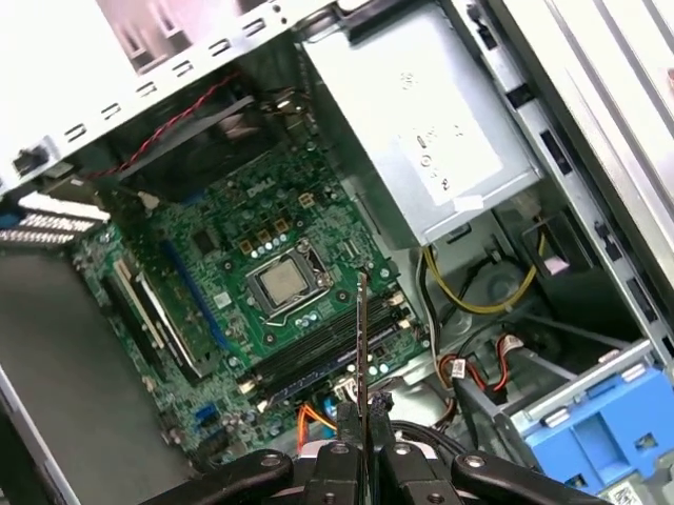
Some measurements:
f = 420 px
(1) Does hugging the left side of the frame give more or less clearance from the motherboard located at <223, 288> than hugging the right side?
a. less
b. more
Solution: a
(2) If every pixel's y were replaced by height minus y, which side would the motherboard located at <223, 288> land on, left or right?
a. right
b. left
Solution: b
